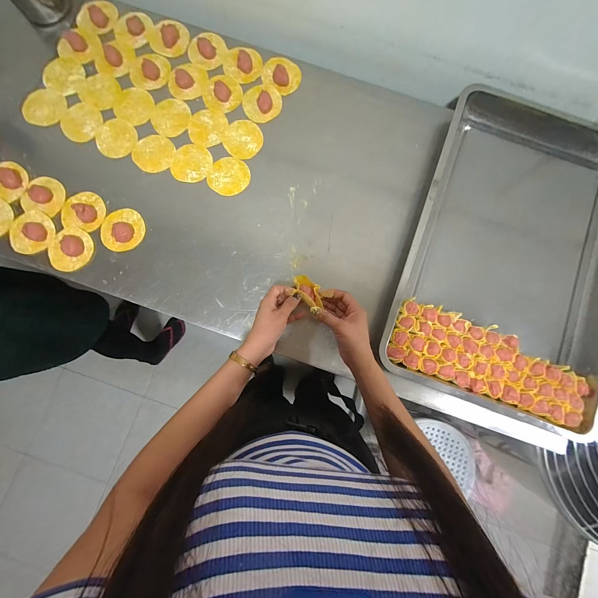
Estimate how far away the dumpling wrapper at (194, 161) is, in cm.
54.7
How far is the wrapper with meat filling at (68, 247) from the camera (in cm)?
51.2
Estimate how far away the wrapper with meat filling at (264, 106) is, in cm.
56.2
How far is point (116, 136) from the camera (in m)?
0.55
